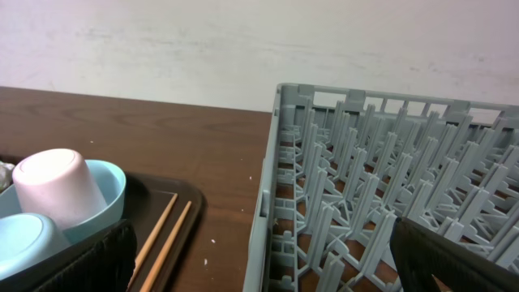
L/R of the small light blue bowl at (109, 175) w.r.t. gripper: left
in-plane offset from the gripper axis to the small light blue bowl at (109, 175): left: 17.7 cm and down: 9.1 cm
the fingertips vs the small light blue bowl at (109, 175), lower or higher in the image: lower
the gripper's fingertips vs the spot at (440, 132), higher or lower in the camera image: lower
